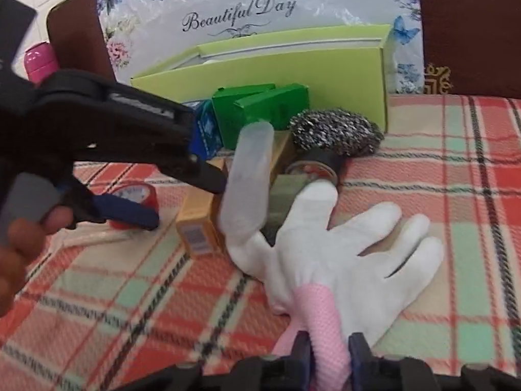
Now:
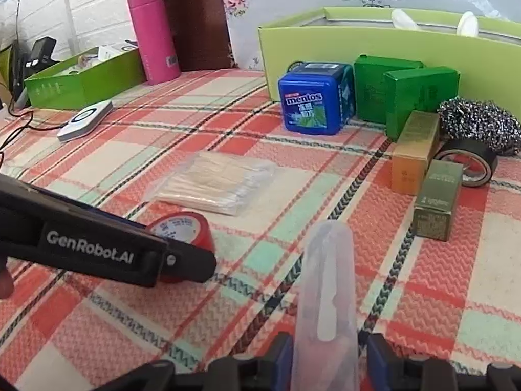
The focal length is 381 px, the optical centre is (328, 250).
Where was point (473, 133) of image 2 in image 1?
[323, 141]
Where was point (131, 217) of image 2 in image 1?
[38, 270]
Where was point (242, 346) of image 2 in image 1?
[114, 370]
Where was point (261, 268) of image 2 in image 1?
[130, 302]
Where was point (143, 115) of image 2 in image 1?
hidden
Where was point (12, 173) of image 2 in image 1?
out of view
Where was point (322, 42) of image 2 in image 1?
[184, 83]
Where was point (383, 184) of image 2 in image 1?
hidden
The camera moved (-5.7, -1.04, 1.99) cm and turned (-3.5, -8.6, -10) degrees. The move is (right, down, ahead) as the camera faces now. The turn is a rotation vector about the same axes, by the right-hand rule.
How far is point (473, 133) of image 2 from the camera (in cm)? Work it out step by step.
In image 1: (323, 141)
Lens distortion: too large to triangulate
Depth by eye ≈ 27.5 cm
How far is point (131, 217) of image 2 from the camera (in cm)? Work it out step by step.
In image 1: (38, 270)
Lens distortion: too large to triangulate
Depth by eye ≈ 26.9 cm
